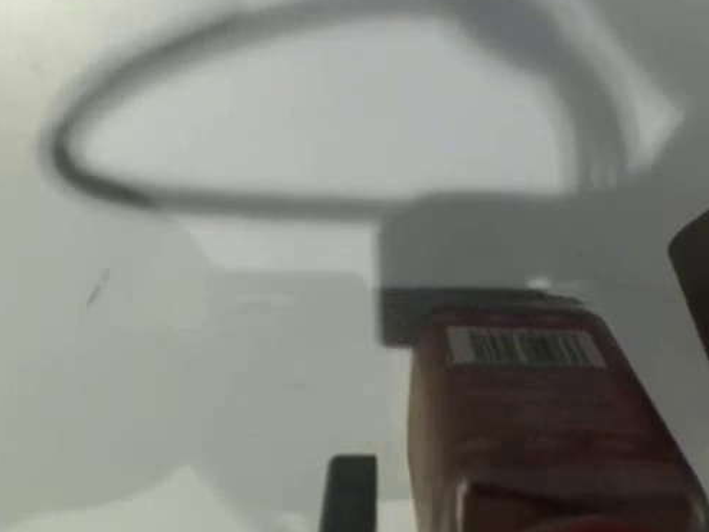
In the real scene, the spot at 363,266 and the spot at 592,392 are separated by 6.6 cm, point to point.
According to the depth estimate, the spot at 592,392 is 18.7 cm from the camera.
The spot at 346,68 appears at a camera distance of 21.8 cm.
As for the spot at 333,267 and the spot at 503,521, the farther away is the spot at 333,267.
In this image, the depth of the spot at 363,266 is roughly 23.4 cm.
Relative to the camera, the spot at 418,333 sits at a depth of 24.0 cm.
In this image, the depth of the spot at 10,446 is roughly 25.0 cm.
